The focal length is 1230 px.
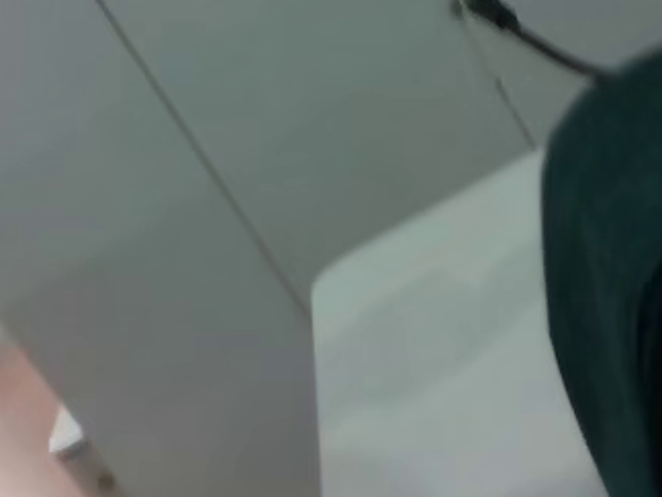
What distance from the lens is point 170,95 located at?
161.0cm

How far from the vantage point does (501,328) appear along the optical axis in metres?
0.56

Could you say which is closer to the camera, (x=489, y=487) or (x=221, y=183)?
(x=489, y=487)

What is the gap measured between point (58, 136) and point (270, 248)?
319mm

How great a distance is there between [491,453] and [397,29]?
1.14 metres

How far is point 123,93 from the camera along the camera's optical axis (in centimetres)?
161.1

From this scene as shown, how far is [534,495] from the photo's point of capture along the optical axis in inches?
17.41

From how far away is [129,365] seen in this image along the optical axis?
174.5 centimetres

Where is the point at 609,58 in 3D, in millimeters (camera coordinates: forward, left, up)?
(1553, -352, 240)

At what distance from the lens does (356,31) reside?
5.155 ft

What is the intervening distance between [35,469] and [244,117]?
4.524 feet

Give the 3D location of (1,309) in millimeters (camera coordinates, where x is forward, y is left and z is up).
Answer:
(1727, 457, -84)

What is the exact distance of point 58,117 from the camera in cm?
162.5

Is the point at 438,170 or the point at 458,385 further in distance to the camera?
the point at 438,170

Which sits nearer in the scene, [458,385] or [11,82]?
[458,385]

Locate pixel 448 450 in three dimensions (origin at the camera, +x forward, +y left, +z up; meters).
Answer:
(0.499, -0.047, -0.081)

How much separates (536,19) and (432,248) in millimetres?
930

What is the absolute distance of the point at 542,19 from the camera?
5.066 feet

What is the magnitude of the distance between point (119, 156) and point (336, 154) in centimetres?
28.8

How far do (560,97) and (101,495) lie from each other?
108.0 centimetres

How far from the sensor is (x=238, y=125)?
162.1 cm

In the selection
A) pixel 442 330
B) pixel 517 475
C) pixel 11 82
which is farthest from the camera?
pixel 11 82

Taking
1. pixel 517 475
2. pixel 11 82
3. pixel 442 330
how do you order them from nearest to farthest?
pixel 517 475 → pixel 442 330 → pixel 11 82
